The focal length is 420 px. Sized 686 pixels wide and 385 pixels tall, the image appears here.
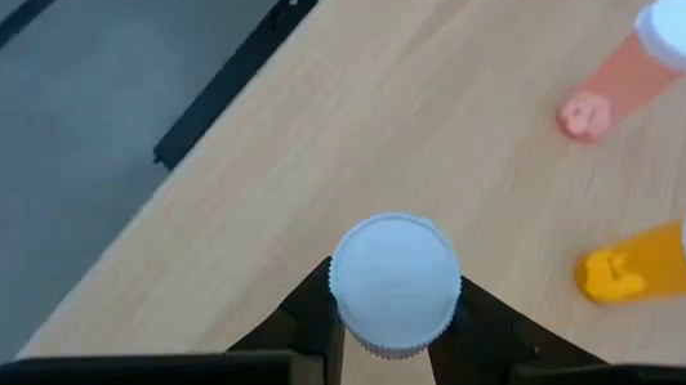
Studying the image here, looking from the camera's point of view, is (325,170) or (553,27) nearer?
(325,170)

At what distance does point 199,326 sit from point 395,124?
11.2 centimetres

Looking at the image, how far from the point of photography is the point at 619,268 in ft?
0.47

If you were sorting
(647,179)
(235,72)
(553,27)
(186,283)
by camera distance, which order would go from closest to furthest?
(186,283) < (647,179) < (553,27) < (235,72)

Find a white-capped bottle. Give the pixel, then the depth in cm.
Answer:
[395, 285], 8.3 cm

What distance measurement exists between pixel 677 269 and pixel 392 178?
0.325ft

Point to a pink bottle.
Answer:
[645, 62]

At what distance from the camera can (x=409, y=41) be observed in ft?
0.64

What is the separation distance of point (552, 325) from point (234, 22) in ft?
3.18

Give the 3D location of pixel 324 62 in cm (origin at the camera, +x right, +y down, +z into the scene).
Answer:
(-0.8, -5.9, 19.1)

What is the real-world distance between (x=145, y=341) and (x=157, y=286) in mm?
20

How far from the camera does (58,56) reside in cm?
89.6

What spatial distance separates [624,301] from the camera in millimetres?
154

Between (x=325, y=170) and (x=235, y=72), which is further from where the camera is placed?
(x=235, y=72)

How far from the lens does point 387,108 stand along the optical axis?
18.4 cm

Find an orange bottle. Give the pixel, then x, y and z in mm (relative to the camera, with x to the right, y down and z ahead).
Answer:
(666,258), at (98, 20, 122)

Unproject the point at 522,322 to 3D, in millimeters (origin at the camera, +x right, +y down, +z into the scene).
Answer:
(30, 22, 69)

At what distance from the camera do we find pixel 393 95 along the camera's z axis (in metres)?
0.19

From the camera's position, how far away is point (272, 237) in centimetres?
16.3

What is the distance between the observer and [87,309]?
0.486 feet
